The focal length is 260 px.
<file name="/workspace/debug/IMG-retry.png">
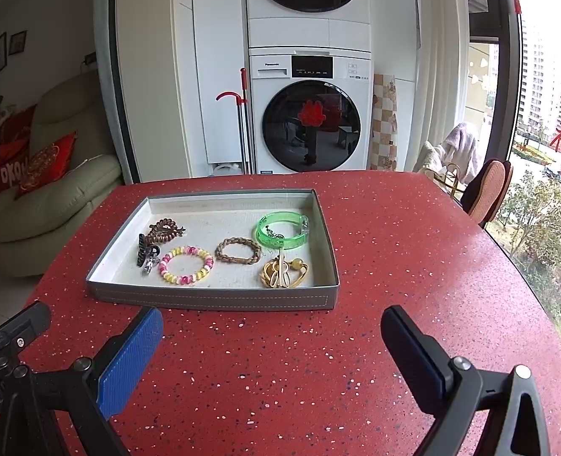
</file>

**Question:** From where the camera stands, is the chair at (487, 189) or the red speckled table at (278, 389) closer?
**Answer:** red speckled table

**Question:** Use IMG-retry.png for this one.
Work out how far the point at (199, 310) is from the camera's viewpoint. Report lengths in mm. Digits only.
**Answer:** 260

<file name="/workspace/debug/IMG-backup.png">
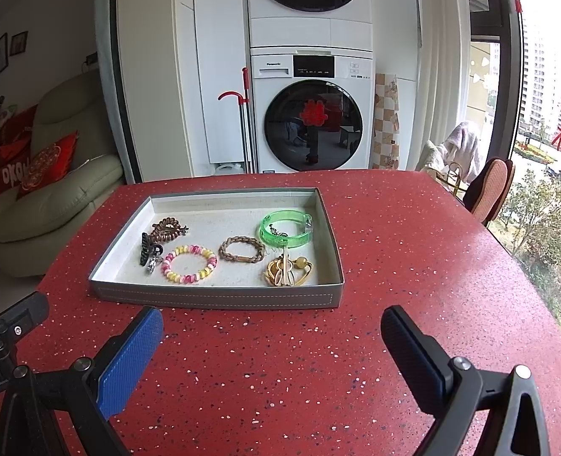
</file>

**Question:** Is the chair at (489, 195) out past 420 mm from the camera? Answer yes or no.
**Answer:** yes

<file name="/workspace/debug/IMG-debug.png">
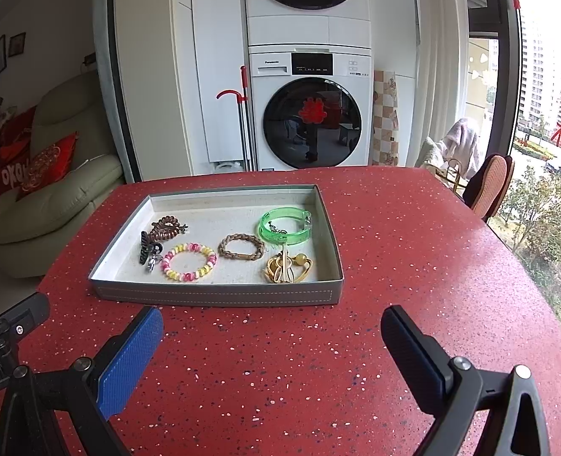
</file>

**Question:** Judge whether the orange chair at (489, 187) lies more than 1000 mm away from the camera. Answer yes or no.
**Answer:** no

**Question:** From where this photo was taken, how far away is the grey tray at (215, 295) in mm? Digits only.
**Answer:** 248

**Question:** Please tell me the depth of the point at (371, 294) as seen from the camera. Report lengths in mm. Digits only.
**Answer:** 269

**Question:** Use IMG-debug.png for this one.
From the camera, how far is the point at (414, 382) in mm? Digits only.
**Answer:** 68

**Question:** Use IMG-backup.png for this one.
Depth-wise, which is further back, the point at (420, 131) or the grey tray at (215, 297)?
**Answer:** point at (420, 131)

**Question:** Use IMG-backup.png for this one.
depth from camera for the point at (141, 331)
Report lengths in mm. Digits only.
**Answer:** 81

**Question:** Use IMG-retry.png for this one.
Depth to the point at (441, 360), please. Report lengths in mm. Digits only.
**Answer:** 65

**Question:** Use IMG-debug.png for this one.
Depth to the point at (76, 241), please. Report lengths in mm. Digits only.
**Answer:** 369

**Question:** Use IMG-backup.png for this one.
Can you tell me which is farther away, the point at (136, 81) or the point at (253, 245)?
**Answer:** point at (136, 81)

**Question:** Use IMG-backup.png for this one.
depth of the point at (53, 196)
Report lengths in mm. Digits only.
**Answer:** 730

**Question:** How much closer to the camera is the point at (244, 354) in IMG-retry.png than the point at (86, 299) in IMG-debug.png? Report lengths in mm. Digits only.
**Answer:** 44

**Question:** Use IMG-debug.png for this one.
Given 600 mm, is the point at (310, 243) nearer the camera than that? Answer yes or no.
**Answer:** yes

